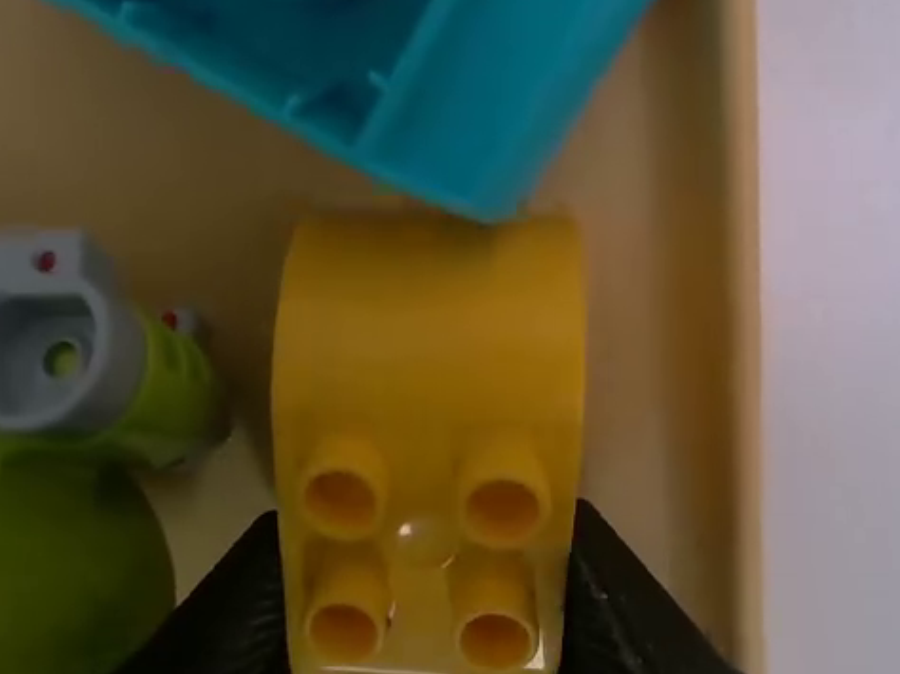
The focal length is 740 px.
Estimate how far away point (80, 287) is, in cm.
6.1
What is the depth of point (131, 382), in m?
0.064
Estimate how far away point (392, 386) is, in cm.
7.2
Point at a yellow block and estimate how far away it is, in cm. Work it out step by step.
Pixel: (430, 365)
Edges: (276, 450), (580, 458)
Size in the image = sqrt((580 - 276)**2 + (458 - 450)**2) = 304 px
Physical size ~ 3.0 cm
Depth = focal length * physical size / size in the image = 740 * 3.0 / 304 = 7.3 cm
